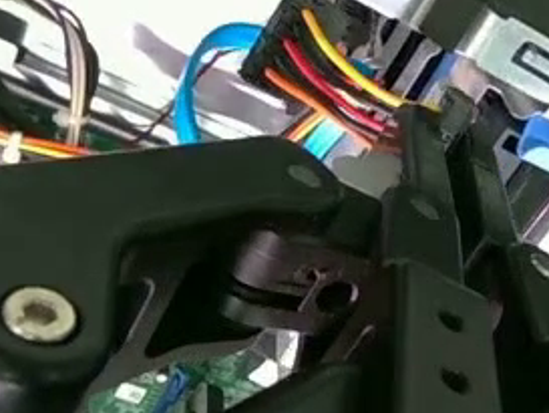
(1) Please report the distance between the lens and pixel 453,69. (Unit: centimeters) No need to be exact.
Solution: 20 cm.
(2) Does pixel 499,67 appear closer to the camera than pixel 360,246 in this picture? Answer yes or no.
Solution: No.
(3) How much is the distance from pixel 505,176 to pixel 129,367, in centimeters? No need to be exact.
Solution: 12 cm.
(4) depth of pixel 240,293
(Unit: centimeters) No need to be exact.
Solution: 11 cm.
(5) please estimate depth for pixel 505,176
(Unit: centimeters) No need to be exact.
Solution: 19 cm.
